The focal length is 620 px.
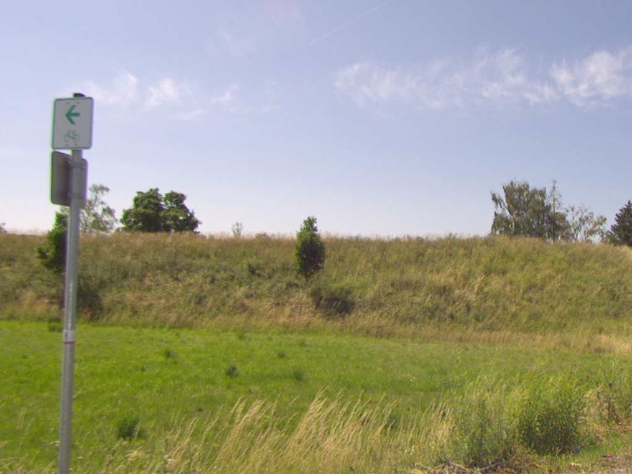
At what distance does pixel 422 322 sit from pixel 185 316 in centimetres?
1457

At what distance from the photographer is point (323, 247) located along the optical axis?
4132 cm

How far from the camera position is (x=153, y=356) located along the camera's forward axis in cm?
2350

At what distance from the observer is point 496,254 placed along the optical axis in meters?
44.5

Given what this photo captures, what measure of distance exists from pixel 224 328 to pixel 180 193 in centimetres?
3149

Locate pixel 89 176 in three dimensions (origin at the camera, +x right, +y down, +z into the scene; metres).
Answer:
(-1.38, -0.35, 4.14)

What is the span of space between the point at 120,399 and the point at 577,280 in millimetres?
35154

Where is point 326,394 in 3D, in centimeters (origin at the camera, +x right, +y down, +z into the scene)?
(32, 423, 1709)

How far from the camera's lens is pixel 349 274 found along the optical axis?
43.3 metres

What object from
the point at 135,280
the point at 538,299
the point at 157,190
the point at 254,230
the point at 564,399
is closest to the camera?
the point at 564,399

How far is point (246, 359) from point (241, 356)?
0.79m

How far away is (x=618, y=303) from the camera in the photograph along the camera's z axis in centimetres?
4083

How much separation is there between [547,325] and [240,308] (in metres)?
19.7

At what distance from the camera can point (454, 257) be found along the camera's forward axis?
44.2 meters

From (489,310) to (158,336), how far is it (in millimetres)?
19912

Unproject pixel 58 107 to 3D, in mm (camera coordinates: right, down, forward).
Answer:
(-1506, -731, 4037)

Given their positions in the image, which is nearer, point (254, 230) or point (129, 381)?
point (129, 381)

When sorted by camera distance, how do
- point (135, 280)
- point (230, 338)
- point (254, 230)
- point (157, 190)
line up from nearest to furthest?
point (230, 338), point (135, 280), point (254, 230), point (157, 190)

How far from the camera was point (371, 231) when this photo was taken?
47.9 metres

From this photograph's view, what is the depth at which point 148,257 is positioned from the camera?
46.3 metres

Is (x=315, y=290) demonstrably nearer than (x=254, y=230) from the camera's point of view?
Yes

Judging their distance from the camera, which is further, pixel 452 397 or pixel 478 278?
pixel 478 278

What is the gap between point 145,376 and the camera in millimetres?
19874
